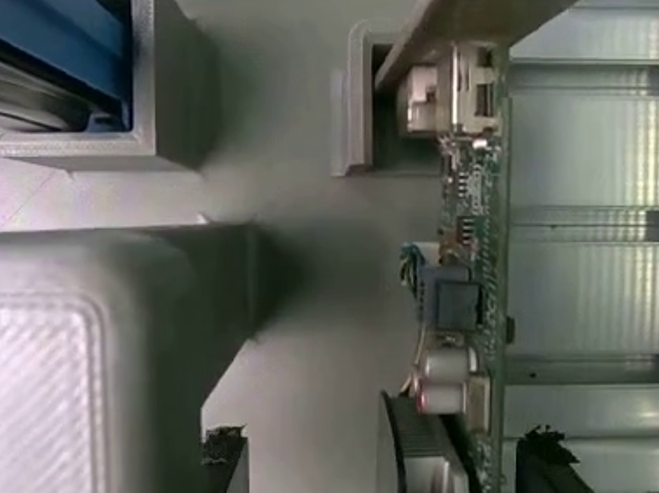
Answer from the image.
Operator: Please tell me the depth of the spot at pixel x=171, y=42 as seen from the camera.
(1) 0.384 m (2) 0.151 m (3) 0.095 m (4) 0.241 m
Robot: (2) 0.151 m
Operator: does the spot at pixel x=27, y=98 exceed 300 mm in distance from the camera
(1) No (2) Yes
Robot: (1) No
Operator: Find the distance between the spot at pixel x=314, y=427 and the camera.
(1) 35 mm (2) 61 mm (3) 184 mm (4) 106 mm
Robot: (3) 184 mm
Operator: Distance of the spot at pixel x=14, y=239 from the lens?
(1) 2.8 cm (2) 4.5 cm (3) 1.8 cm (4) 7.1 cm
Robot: (2) 4.5 cm
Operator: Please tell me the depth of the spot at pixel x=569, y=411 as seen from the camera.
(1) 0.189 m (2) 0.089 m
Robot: (1) 0.189 m
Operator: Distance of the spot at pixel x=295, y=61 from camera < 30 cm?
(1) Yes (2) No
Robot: (1) Yes
